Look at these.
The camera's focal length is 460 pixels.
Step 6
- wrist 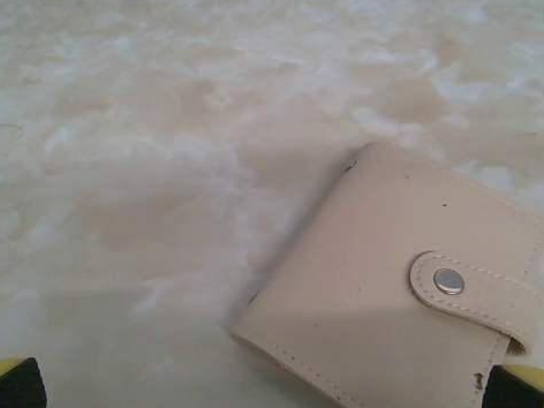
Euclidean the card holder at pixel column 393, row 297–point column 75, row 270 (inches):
4.8
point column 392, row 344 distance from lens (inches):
5.6
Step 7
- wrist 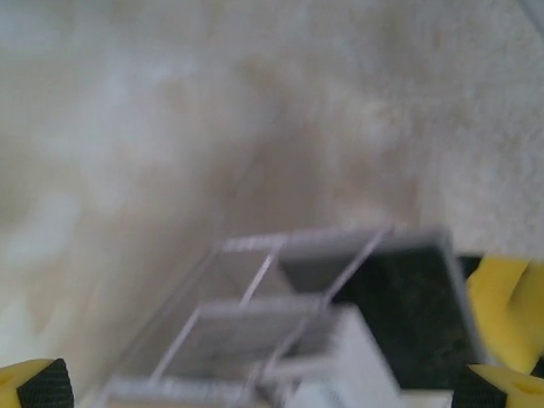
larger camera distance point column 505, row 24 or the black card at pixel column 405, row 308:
point column 505, row 24
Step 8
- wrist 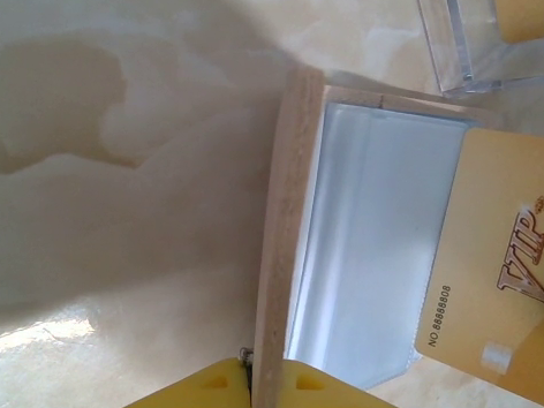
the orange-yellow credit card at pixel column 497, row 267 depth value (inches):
6.0
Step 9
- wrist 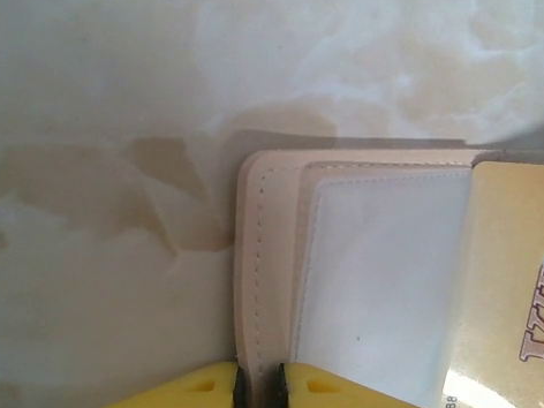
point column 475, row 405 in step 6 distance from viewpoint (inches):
5.3
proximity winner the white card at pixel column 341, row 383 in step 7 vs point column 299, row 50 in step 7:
white card at pixel column 341, row 383 in step 7
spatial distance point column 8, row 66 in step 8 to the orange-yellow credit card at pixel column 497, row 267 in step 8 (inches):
5.9
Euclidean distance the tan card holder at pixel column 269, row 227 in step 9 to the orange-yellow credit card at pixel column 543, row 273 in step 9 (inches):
2.9
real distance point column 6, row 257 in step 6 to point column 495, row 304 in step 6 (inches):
7.3
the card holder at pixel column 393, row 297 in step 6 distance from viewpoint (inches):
6.0
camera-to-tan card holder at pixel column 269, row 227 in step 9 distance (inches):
3.4
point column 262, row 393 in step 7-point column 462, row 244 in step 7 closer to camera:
point column 262, row 393 in step 7
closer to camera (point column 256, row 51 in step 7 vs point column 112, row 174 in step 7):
point column 112, row 174 in step 7
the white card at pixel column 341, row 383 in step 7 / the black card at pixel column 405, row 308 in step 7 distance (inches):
1.5
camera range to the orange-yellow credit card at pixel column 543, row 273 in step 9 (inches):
4.4
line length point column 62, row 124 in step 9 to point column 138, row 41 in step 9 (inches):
0.7
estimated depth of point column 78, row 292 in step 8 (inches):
4.1
